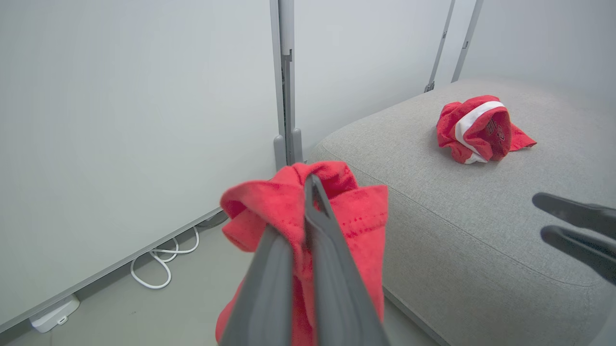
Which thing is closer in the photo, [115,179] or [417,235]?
[417,235]

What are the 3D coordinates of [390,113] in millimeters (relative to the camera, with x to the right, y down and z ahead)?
(230, -146, 656)

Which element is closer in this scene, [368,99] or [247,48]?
[247,48]

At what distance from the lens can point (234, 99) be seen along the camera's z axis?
0.63 meters

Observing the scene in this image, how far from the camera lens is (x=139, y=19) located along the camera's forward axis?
42.9 cm

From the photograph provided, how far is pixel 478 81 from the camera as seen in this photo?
929 mm

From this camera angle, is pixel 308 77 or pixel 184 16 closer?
pixel 184 16

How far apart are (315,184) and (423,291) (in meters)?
0.43

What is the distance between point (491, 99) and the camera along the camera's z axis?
0.39 metres

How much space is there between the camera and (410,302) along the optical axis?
0.44m

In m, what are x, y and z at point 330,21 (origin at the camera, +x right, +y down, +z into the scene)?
(0.074, -0.459, 0.737)

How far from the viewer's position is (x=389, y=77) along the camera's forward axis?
44.11 inches

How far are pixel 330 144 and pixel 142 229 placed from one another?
1.758ft

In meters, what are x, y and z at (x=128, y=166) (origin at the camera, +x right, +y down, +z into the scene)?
(-0.405, 0.000, 0.521)

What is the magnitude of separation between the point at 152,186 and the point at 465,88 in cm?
103.4

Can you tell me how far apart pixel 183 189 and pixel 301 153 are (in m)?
0.43

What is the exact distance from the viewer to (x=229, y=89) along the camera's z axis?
614 millimetres

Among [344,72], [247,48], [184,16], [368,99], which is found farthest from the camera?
[368,99]

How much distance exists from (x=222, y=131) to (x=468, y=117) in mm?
567

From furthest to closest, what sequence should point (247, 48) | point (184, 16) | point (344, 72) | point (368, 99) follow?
point (368, 99), point (344, 72), point (247, 48), point (184, 16)

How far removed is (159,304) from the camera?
0.58m

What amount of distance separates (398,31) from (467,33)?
489mm

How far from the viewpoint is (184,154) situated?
1.976 ft
